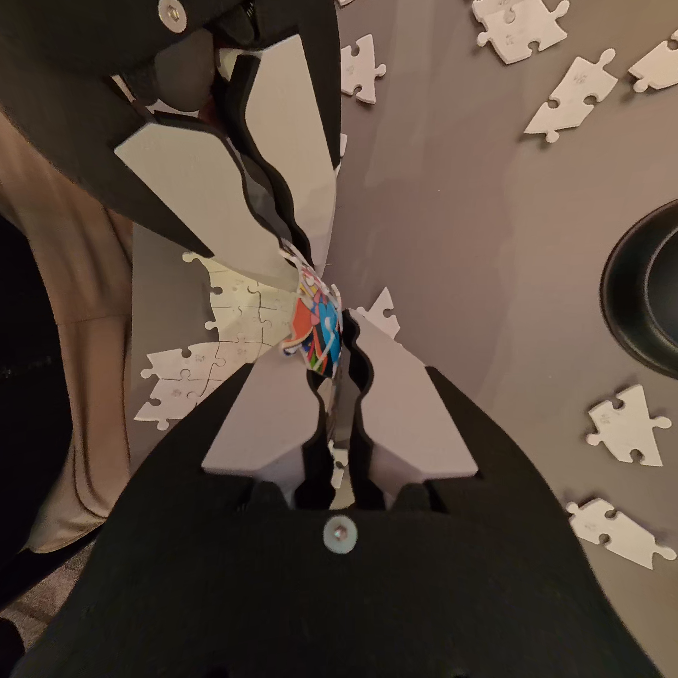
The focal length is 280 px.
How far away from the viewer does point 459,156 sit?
162 millimetres

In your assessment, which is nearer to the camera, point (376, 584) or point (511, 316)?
point (376, 584)

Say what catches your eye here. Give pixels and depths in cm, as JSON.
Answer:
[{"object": "grey table", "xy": [477, 220], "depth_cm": 16.0}, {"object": "black round dish", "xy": [646, 308], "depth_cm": 13.3}]

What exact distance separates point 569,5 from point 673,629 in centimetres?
32.0

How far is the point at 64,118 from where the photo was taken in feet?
0.23

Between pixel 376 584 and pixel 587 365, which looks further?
pixel 587 365

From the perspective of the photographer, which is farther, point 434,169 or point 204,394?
point 204,394

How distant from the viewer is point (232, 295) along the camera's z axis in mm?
192

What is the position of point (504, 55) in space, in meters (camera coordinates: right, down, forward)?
(0.089, -0.151, 0.152)

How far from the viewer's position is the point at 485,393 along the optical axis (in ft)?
0.53

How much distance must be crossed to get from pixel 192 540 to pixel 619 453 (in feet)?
0.64

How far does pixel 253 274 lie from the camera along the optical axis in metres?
0.12

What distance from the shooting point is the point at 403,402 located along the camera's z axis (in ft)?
0.27

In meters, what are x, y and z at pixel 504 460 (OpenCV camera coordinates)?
(0.039, 0.028, 0.066)

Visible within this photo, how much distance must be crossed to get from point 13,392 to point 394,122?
0.33 meters

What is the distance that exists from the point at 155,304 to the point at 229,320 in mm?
71

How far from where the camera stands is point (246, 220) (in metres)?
0.11

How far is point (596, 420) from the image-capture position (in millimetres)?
146
